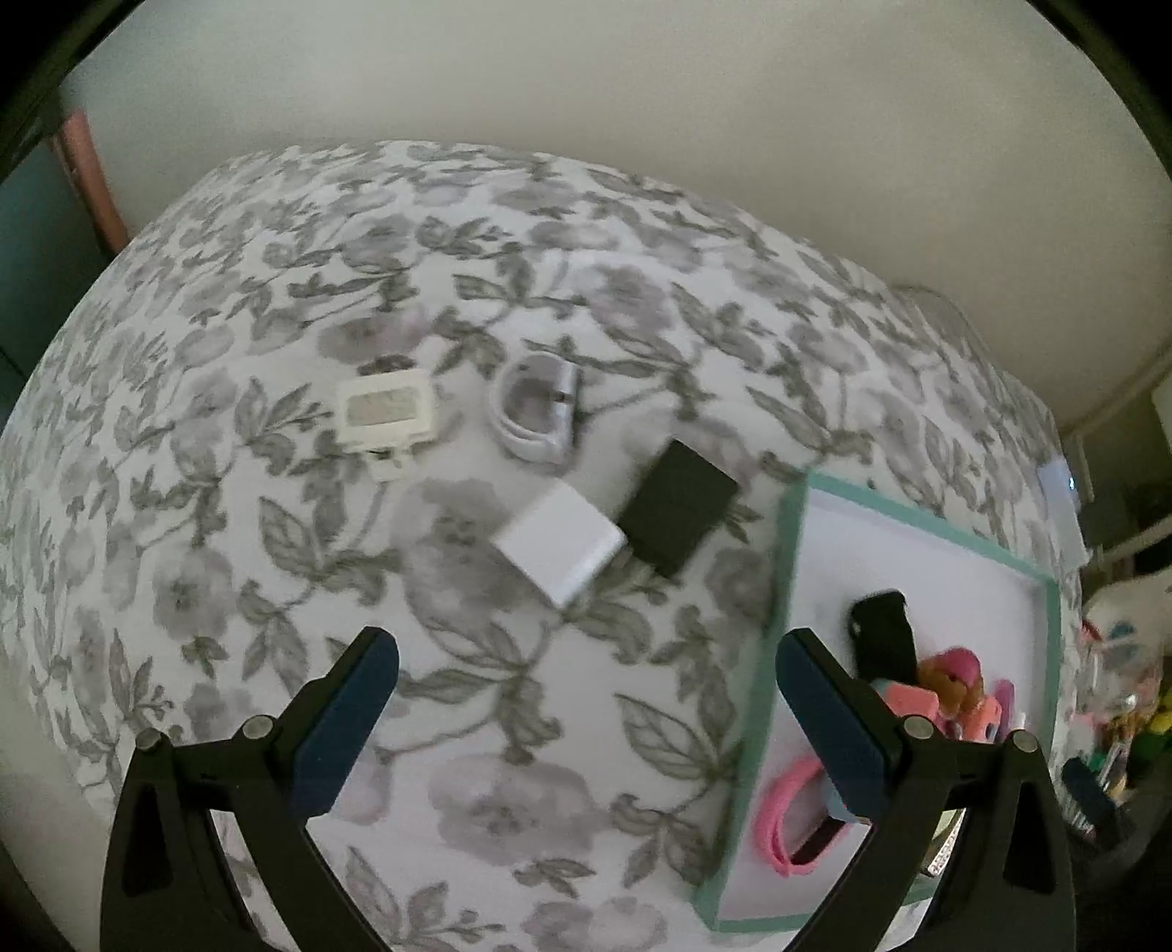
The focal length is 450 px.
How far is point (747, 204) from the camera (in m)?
0.362
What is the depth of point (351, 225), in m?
0.297
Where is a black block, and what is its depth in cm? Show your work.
Pixel: (677, 506)
Edges: (637, 557), (710, 462)
Span in pixels = sqrt((710 - 637)**2 + (557 - 462)**2) = 120 px
Real span ~ 5.6 cm
Distance = focal length * real span / span in pixels = 450 * 5.6 / 120 = 21.0 cm
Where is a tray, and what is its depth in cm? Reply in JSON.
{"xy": [792, 572], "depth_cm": 18.9}
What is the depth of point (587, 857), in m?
0.158
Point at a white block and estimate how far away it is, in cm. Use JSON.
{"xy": [559, 550], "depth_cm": 18.7}
